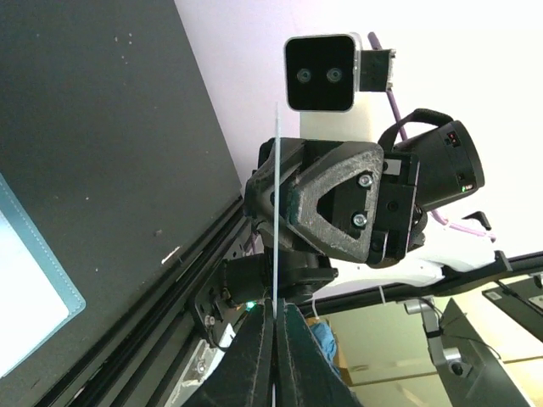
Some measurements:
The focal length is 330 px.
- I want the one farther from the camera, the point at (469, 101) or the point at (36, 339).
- The point at (469, 101)
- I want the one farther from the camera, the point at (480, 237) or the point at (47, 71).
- The point at (480, 237)
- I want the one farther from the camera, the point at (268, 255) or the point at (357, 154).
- The point at (268, 255)
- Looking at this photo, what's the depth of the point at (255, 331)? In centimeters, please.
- 7.3 cm
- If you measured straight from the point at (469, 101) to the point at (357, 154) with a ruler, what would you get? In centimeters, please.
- 60.0 cm
